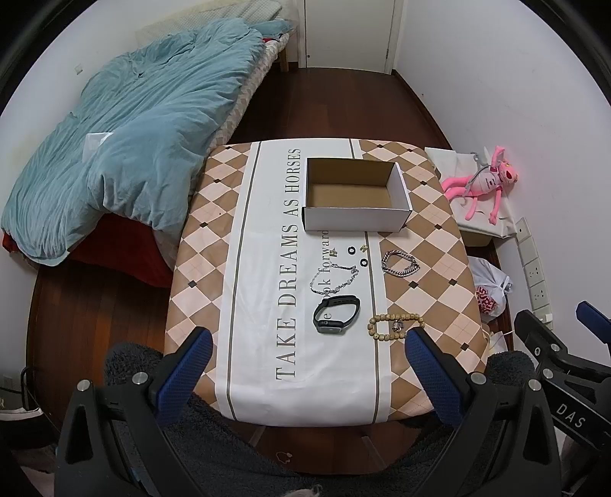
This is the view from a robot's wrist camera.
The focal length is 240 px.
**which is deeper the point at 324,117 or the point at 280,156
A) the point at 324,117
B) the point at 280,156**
A

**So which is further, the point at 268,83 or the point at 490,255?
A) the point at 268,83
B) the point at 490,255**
A

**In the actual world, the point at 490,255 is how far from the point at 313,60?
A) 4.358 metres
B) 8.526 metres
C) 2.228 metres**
C

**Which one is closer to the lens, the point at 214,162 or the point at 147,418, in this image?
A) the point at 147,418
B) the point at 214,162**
A

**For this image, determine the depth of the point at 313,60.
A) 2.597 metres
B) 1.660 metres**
B

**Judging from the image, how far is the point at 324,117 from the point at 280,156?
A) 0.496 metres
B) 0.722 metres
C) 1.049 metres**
C

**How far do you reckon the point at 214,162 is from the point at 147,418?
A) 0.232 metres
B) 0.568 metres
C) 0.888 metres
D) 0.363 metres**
B

